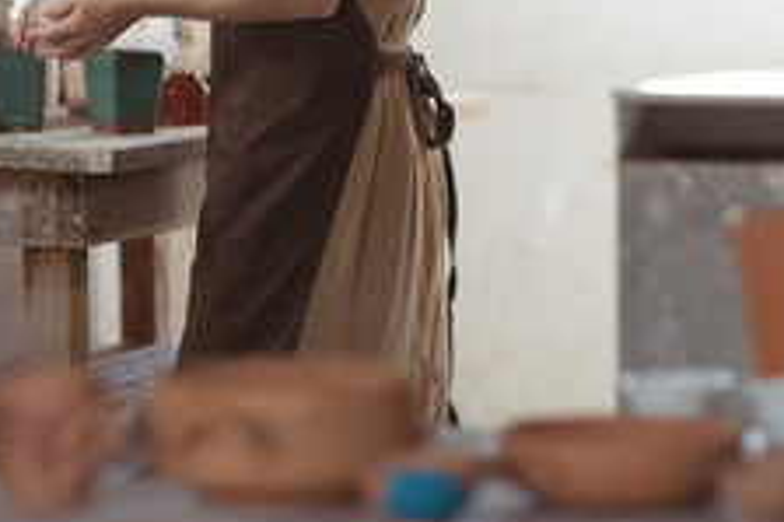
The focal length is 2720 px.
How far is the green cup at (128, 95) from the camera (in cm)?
448.0
